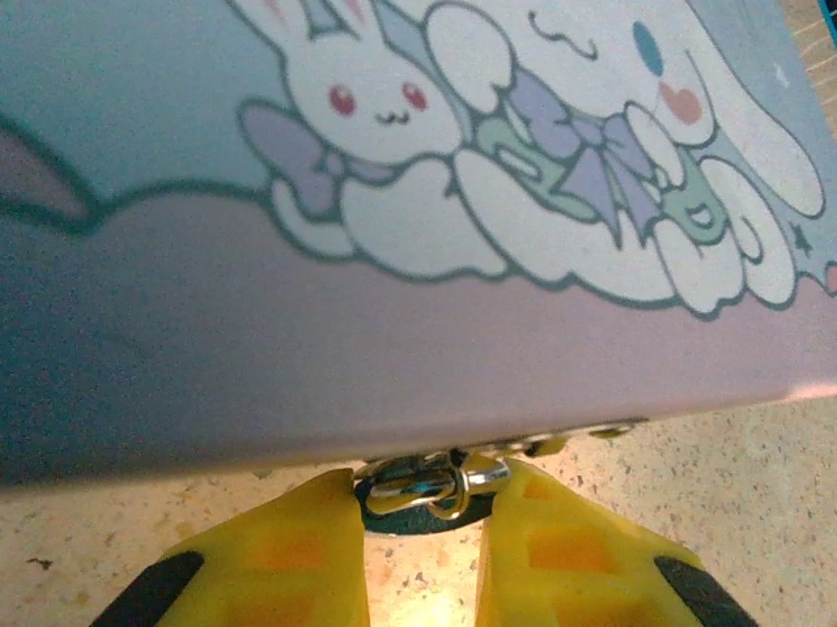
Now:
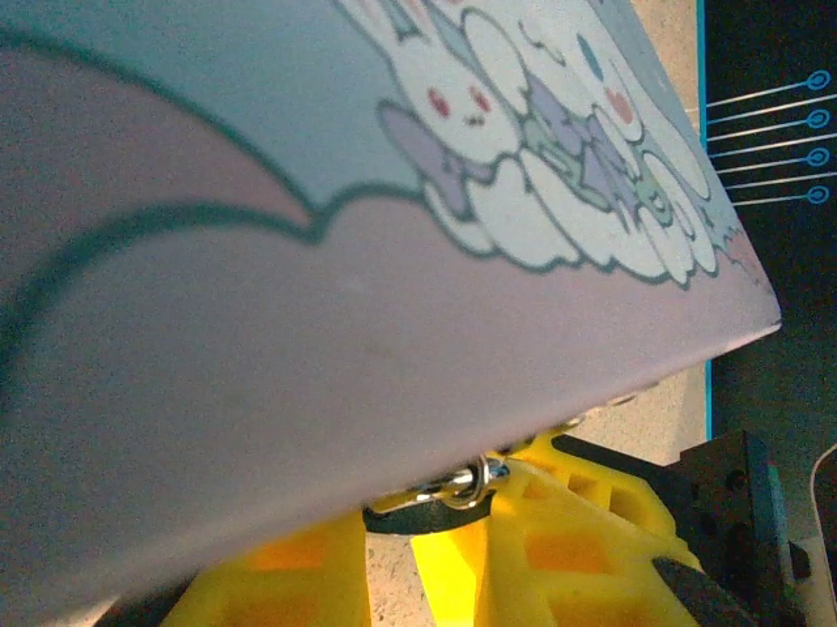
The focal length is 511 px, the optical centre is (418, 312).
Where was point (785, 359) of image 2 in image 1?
out of view
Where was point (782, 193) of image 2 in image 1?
out of view
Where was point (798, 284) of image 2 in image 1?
out of view
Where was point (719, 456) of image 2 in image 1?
out of view
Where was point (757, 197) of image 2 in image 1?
out of view
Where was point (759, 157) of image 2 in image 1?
out of view
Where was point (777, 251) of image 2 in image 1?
out of view
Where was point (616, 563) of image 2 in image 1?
on the gripper
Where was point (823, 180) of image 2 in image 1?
out of view
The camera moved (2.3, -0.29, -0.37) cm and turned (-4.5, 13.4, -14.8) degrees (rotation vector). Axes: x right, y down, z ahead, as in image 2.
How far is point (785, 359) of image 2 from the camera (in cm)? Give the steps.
Match in image 1: out of view, so can't triangulate
Depth ≈ 53.2 cm
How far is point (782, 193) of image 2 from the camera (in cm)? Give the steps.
Match in image 1: out of view, so can't triangulate
Depth ≈ 51.9 cm
